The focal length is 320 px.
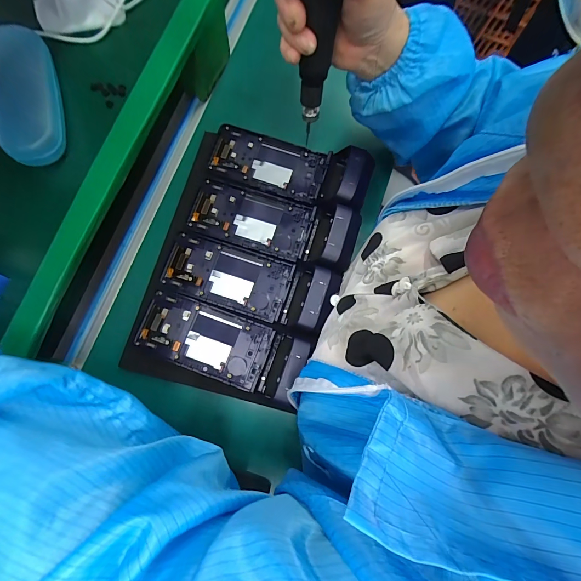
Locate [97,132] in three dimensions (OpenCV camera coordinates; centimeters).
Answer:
(-22.2, -18.2, 36.6)

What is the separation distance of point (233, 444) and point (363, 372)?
0.785 ft

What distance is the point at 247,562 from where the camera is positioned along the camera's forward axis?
0.164m

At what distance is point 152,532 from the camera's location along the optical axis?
0.169 m

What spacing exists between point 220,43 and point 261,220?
276mm

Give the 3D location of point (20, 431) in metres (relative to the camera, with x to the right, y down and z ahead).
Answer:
(-0.169, 0.088, 0.198)

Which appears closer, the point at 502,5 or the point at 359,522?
the point at 359,522

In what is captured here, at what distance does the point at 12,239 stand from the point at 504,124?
0.507 m

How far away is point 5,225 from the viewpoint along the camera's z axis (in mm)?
359

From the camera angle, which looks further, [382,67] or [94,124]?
[94,124]

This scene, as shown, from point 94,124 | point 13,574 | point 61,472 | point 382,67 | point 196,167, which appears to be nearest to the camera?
point 13,574

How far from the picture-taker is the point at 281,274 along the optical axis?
422 millimetres

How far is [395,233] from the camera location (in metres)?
0.299

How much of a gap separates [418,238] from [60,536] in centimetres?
31.6

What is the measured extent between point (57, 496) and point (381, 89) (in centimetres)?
42.2

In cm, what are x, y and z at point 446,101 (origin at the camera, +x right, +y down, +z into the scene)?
(16.2, -19.7, 33.1)

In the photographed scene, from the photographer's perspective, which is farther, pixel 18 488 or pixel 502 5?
pixel 502 5

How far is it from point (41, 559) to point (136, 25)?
1.749 feet

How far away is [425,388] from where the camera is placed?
7.69 inches

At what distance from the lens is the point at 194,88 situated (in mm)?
476

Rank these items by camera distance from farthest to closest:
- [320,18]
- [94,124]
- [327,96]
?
[327,96] → [94,124] → [320,18]

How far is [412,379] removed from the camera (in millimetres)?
205

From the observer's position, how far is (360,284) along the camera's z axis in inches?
11.88
